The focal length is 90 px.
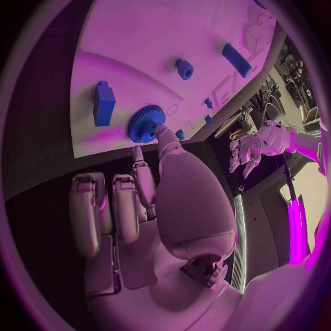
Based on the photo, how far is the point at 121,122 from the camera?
0.108 metres

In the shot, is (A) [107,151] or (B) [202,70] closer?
(B) [202,70]

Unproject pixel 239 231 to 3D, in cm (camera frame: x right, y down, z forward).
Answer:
(144.6, 100.8, 124.2)

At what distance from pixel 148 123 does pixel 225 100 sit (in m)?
0.263

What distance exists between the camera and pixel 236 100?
1.004 ft

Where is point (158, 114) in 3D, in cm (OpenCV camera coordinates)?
(-0.6, -5.7, 12.1)

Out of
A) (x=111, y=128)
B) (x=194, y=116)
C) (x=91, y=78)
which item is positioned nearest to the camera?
(x=91, y=78)

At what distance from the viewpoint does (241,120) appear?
3.922 feet

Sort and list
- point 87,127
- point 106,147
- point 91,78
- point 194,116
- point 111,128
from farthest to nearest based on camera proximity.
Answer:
point 194,116 → point 106,147 → point 111,128 → point 87,127 → point 91,78

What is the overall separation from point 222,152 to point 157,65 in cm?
258.9

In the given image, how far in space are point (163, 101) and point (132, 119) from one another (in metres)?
0.048

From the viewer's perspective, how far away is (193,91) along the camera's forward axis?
117mm

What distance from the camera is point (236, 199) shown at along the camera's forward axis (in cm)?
201.9

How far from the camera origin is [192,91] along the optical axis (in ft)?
0.380

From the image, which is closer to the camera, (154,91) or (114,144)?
(154,91)

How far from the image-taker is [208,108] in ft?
0.733

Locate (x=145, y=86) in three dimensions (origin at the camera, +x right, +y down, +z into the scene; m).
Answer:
(-0.019, -0.069, 0.086)

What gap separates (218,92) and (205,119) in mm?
115

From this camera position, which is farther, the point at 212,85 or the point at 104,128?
the point at 212,85

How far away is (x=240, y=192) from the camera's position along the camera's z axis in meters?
2.046

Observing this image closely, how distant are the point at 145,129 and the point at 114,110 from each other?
0.046 m

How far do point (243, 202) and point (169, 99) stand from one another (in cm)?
268.4

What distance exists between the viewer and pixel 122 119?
0.105 metres
